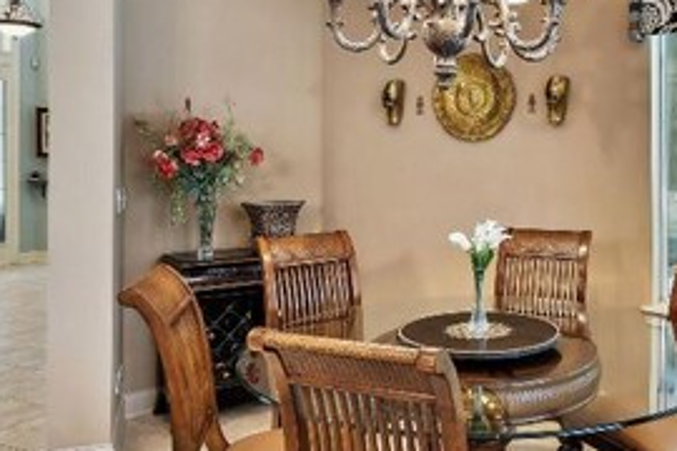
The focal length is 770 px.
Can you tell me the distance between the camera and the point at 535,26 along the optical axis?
415cm

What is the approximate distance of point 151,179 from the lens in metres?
4.51

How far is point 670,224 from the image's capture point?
149 inches

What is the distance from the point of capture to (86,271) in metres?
3.72

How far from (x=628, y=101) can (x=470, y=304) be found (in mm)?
1436

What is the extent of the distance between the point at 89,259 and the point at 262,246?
936mm

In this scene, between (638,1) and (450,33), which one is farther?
(638,1)

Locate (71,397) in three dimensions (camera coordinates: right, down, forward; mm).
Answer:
(-1092, 719, 3770)

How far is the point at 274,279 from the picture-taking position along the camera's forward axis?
3.19 meters

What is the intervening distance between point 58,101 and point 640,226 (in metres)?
2.77

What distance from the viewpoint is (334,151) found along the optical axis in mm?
4749

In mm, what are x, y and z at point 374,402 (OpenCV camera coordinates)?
(87, 363, 1669)

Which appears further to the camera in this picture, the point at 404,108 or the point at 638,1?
the point at 404,108

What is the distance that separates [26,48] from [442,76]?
29.4 feet

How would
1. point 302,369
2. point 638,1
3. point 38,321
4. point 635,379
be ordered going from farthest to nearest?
point 38,321 → point 638,1 → point 635,379 → point 302,369

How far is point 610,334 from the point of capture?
275cm

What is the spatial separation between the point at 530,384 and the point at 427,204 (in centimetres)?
249

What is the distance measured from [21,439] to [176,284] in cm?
233

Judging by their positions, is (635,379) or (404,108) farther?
(404,108)

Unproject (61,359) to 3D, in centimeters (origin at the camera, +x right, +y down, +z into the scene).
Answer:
(-113, 56, 375)

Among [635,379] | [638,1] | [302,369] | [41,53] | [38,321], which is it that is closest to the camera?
[302,369]

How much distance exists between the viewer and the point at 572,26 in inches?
154

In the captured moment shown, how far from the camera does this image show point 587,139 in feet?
13.0
